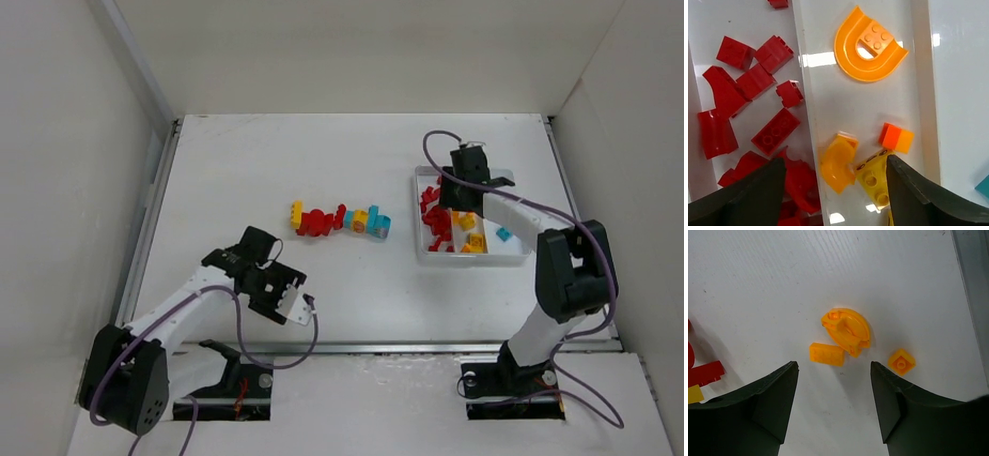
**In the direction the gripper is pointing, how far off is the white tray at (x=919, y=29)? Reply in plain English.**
Approximately 8.6 cm.

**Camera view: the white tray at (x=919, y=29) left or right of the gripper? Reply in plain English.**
The white tray at (x=919, y=29)? right.

